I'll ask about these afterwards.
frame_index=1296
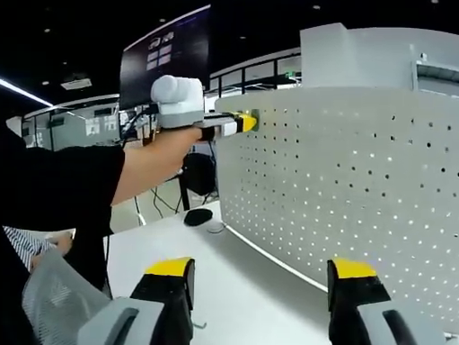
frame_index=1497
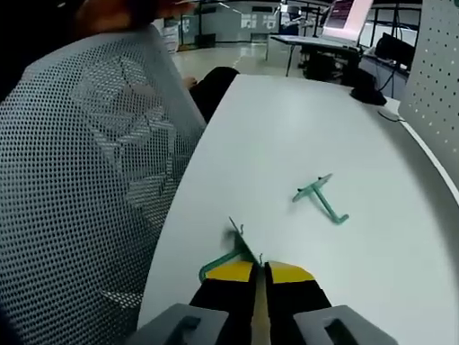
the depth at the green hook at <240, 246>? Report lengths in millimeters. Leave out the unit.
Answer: 133
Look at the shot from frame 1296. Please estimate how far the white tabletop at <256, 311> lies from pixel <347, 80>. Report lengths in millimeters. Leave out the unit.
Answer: 2879
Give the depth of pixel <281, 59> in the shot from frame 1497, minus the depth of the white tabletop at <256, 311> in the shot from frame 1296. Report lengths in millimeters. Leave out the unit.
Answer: 3067
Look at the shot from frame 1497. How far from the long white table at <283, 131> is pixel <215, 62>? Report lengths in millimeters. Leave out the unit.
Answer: 4490
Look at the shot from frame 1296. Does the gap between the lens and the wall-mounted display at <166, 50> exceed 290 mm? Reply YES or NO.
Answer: YES.
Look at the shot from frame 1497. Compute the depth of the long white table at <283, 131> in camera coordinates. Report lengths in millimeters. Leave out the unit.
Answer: 242
